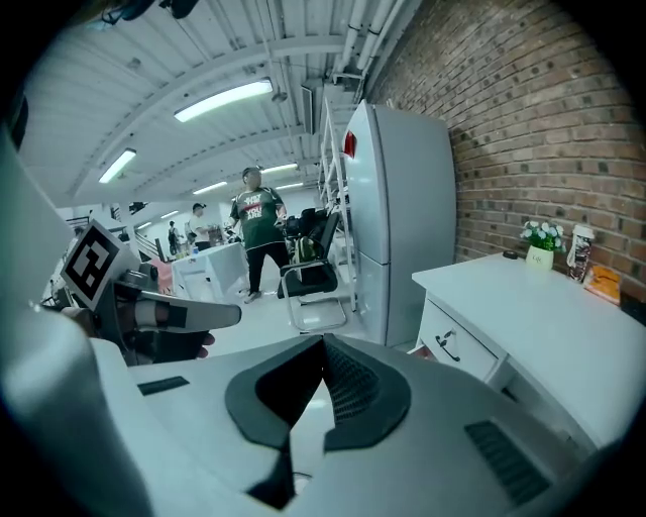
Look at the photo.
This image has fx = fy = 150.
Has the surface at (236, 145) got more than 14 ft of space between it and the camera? no
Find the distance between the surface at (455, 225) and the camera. 2.4 ft
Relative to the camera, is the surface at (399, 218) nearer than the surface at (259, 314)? yes
